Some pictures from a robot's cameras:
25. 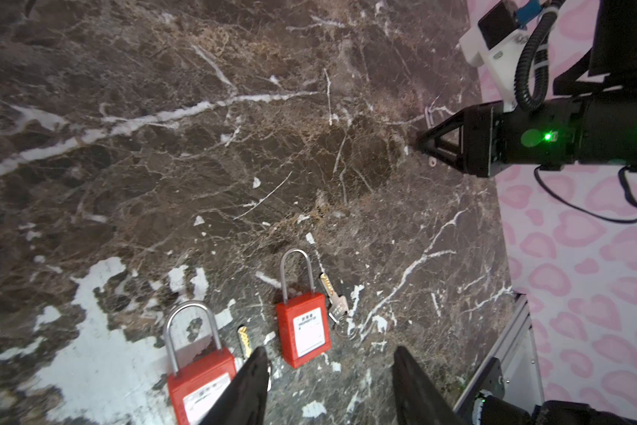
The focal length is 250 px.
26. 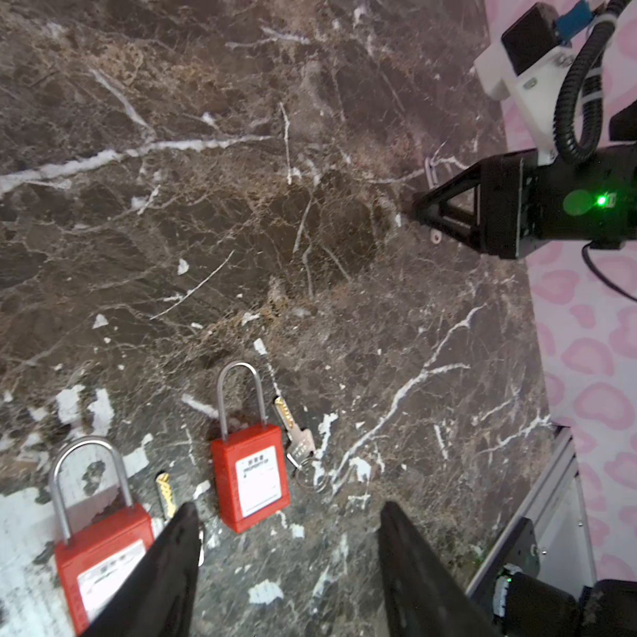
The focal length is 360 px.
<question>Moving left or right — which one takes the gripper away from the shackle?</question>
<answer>right</answer>
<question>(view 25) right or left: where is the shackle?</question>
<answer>left</answer>
